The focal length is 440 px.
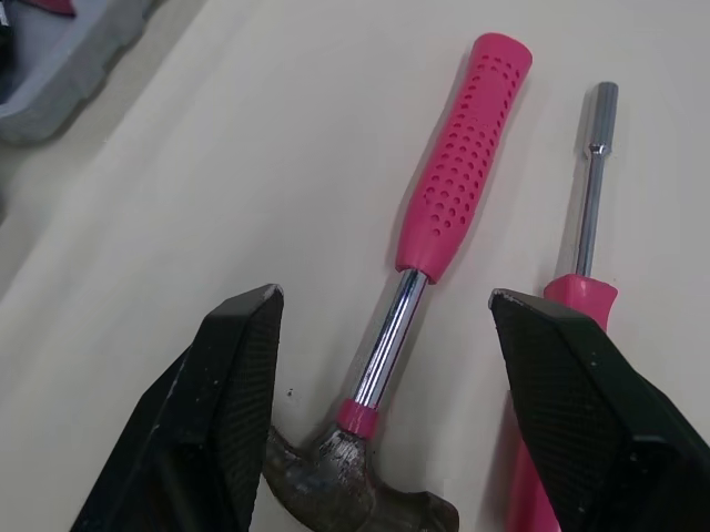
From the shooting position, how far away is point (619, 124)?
16.3 cm

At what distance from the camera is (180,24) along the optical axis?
0.517ft

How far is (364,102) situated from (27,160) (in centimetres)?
11.2

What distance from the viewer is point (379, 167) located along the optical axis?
0.152 meters

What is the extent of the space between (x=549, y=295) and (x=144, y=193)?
13.4 centimetres

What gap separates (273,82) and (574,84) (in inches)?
4.56

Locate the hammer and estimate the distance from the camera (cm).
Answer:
[438,212], 13.6 cm

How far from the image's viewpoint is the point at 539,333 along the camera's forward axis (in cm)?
7.9

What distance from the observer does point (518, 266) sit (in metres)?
0.144

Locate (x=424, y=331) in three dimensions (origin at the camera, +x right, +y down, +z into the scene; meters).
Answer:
(0.022, 0.019, 0.136)

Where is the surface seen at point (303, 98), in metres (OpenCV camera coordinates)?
(-0.019, -0.062, 0.156)

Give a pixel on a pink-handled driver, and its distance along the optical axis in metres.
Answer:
[582, 255], 0.142 metres

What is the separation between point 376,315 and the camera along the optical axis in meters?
0.137

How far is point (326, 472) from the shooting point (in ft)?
0.363

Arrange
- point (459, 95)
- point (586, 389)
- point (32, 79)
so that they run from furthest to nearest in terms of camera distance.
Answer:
point (459, 95) → point (32, 79) → point (586, 389)

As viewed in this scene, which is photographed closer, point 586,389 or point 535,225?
point 586,389

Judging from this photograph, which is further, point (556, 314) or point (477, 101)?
point (477, 101)

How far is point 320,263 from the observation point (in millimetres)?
140
